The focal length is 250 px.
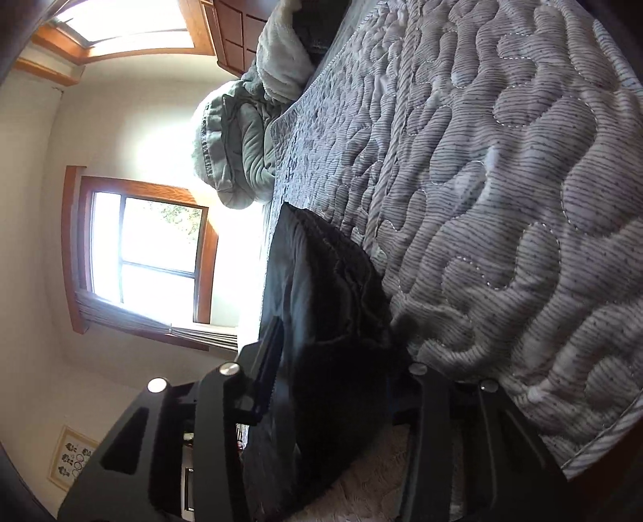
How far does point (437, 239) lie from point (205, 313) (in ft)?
8.540

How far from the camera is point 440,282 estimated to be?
0.086m

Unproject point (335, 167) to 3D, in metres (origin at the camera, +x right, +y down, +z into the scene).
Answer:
(0.011, -0.083, 0.204)

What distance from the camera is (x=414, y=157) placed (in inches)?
4.25

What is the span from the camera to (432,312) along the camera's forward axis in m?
0.087

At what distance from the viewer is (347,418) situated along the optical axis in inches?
3.70

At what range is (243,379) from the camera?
0.244 feet

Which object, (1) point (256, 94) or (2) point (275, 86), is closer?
(2) point (275, 86)

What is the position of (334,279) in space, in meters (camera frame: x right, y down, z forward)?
(0.005, 0.007, 0.111)

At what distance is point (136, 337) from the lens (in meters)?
2.158

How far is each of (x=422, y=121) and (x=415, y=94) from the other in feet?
0.077

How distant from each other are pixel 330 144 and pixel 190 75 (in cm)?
225.0

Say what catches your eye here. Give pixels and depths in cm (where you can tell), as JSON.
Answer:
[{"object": "window", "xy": [153, 253]}, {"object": "pants", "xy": [322, 305], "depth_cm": 10.1}]

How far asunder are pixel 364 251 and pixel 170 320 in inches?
103.27

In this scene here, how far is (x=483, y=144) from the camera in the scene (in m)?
0.068

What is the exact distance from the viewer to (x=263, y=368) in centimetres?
8.0

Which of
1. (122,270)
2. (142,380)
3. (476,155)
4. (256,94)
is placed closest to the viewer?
(476,155)
